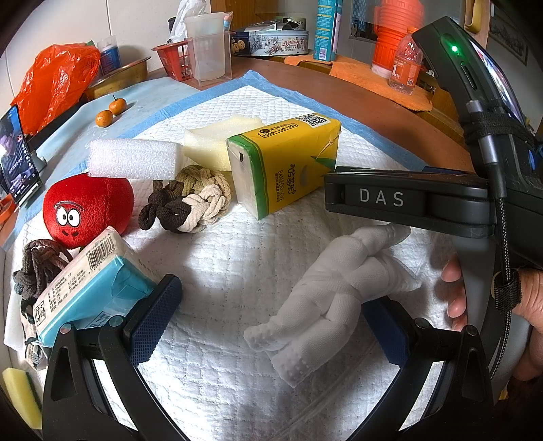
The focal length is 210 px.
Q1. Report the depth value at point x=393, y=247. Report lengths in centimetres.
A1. That's 12.6 cm.

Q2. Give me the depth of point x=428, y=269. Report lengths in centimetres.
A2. It's about 11.5 cm away.

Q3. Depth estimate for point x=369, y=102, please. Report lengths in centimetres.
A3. Depth: 27.7 cm.

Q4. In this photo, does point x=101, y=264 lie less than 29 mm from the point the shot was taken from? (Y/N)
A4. N.

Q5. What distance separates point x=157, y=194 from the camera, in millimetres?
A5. Maybe 125 mm.

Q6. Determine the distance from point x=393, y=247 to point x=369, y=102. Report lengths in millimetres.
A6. I get 275 mm.

